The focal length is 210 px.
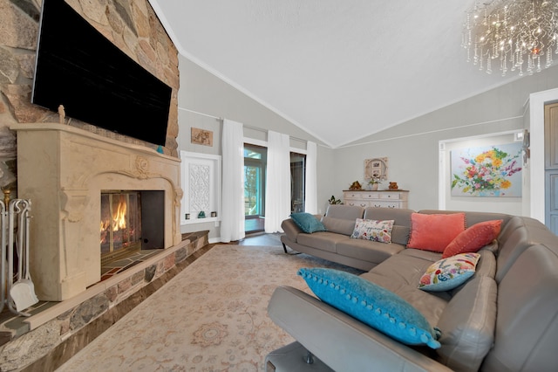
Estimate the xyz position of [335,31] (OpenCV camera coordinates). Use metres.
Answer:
(0.76, -2.07, 2.89)

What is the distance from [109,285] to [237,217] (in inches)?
100

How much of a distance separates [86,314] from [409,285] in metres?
2.44

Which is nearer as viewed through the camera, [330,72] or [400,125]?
[330,72]

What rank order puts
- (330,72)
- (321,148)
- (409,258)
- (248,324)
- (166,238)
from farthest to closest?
1. (321,148)
2. (330,72)
3. (166,238)
4. (409,258)
5. (248,324)

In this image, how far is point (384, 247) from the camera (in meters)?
2.50

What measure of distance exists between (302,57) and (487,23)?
2307mm

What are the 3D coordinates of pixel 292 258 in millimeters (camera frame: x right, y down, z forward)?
(202, 1089, 3213)

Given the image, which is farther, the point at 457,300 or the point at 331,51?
the point at 331,51

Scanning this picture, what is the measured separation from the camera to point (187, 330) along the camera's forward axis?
1.62m

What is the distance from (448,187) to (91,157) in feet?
21.0

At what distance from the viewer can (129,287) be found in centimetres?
205

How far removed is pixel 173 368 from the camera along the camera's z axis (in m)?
1.29

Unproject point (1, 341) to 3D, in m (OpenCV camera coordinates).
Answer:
(-1.50, 0.84, 1.16)

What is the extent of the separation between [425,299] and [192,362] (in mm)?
1492

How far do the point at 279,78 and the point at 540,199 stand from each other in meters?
4.57

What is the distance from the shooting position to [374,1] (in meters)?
2.44

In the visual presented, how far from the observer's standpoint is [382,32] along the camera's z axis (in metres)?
2.87

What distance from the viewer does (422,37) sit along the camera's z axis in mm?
2988

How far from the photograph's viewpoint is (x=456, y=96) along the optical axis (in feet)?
14.8

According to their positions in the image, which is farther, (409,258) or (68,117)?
(409,258)

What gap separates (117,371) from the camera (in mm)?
1265

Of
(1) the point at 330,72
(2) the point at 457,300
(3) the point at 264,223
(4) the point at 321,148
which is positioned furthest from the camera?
(4) the point at 321,148
